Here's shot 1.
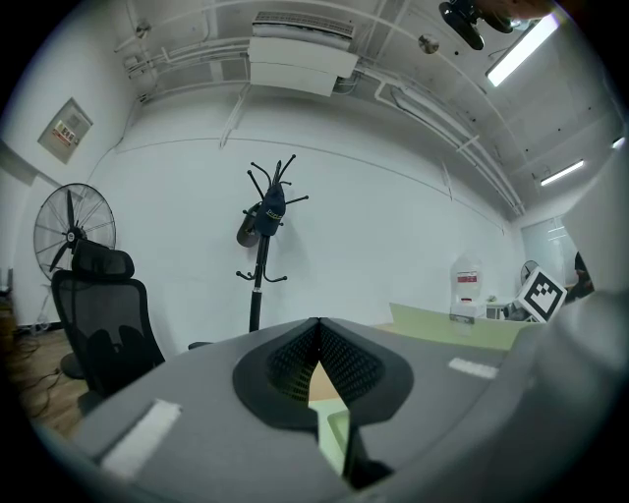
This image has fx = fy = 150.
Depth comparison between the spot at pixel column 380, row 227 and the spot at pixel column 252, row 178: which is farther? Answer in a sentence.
Between the spot at pixel column 380, row 227 and the spot at pixel column 252, row 178, the greater distance from the camera belongs to the spot at pixel column 380, row 227.
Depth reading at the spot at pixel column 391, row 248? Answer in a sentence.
The camera is separated from the spot at pixel column 391, row 248 by 108.7 centimetres.
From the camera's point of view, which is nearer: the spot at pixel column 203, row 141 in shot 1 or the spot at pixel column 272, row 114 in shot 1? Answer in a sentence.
When the spot at pixel column 203, row 141 in shot 1 and the spot at pixel column 272, row 114 in shot 1 are compared by distance to the camera, the closer is the spot at pixel column 203, row 141 in shot 1.
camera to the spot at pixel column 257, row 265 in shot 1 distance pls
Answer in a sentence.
The range from the camera to the spot at pixel column 257, row 265 in shot 1 is 67.7 centimetres.
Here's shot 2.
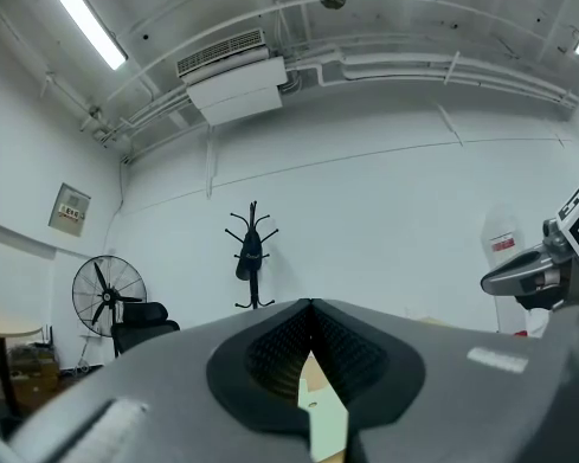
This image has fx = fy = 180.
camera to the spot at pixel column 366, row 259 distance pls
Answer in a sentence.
The z-distance from the camera to the spot at pixel column 366, row 259 is 116.7 centimetres.
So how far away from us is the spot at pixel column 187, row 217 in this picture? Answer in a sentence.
The spot at pixel column 187, row 217 sits 166.5 centimetres from the camera.
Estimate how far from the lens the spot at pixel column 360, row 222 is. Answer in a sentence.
The camera's distance to the spot at pixel column 360, row 222 comes out to 124.6 centimetres.
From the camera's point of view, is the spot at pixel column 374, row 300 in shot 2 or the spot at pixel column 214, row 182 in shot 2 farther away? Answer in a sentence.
Between the spot at pixel column 374, row 300 in shot 2 and the spot at pixel column 214, row 182 in shot 2, the one that lies farther from the camera is the spot at pixel column 214, row 182 in shot 2.
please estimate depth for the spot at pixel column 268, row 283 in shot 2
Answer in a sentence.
The z-distance from the camera to the spot at pixel column 268, row 283 in shot 2 is 130.2 centimetres.
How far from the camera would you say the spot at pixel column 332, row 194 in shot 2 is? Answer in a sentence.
The range from the camera to the spot at pixel column 332, row 194 in shot 2 is 136.1 centimetres.
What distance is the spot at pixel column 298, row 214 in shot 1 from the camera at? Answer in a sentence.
The spot at pixel column 298, row 214 in shot 1 lies at roughly 97.4 centimetres from the camera.
